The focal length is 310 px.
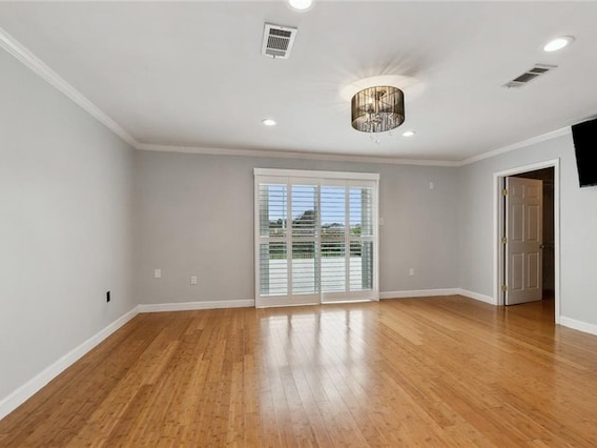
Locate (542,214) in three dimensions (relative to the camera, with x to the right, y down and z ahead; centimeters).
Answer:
(468, -19, 578)

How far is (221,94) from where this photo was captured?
2965 millimetres

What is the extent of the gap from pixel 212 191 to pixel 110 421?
3391mm

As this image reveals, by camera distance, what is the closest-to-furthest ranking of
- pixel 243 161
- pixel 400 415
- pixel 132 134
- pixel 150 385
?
pixel 400 415 < pixel 150 385 < pixel 132 134 < pixel 243 161

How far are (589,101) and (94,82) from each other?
4.65m

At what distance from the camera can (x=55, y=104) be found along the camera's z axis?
272 cm

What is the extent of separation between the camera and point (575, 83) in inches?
103

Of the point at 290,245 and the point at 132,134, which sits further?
the point at 290,245

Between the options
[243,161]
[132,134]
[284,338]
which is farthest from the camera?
[243,161]

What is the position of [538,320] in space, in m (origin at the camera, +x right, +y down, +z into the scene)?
(3.27, 1.31, 4.11)

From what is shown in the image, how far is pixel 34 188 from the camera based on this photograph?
2.46 m

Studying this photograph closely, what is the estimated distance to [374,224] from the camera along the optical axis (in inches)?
213

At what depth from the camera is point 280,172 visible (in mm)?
5065

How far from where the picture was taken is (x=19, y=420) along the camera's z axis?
212 centimetres

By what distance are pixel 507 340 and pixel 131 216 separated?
16.6ft

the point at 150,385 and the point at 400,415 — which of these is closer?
the point at 400,415

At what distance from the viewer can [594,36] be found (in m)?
1.95

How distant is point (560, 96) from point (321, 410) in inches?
138

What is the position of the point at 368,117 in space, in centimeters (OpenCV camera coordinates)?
(61, -92, 268)

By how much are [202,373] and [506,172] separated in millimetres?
4963

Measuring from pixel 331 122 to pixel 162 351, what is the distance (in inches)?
122

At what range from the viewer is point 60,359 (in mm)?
2786

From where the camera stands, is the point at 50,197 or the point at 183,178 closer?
the point at 50,197
